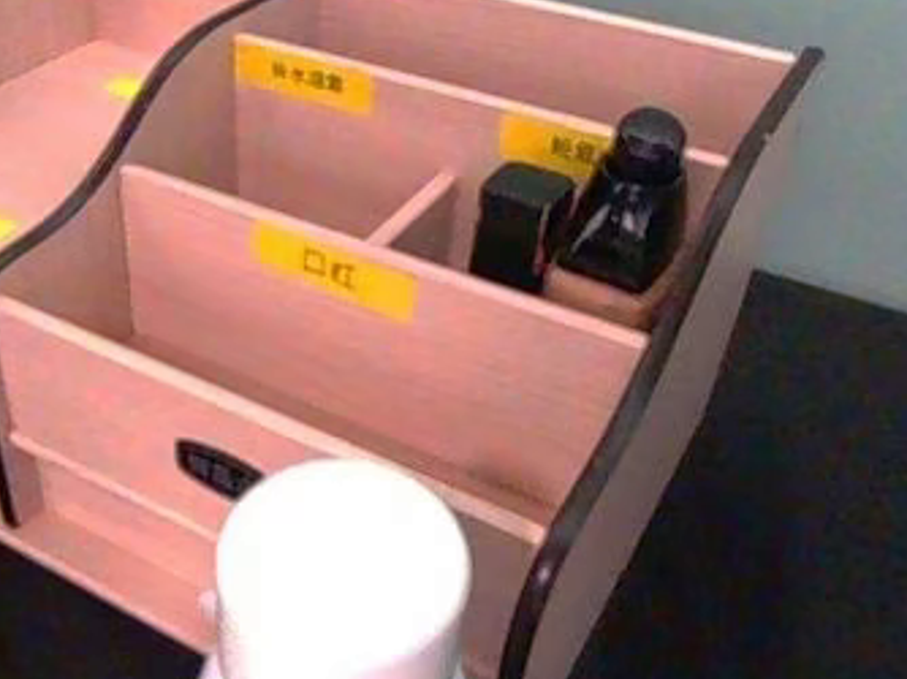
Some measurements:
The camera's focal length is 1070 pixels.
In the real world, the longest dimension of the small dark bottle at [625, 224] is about 4.2 cm.
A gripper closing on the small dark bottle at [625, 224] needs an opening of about 2.4 cm.
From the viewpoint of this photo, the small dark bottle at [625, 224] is 25.8 cm away.
